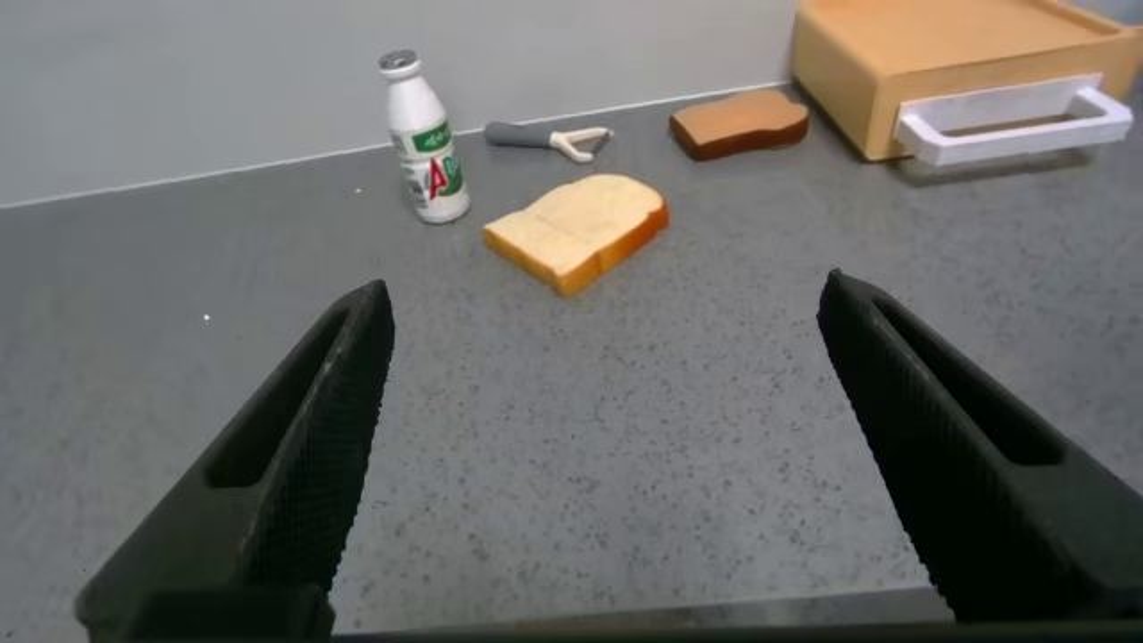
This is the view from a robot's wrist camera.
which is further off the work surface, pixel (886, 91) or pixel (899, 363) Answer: pixel (899, 363)
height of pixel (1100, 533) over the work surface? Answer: 8.0 in
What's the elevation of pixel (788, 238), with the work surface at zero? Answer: 0.0 in
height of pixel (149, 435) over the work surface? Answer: 0.0 in
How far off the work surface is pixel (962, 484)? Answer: 7.7 in
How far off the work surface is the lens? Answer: 10.7 in
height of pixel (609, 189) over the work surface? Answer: 0.8 in
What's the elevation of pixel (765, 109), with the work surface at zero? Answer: 0.9 in
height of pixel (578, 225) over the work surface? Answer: 0.8 in
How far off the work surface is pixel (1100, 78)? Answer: 2.1 in
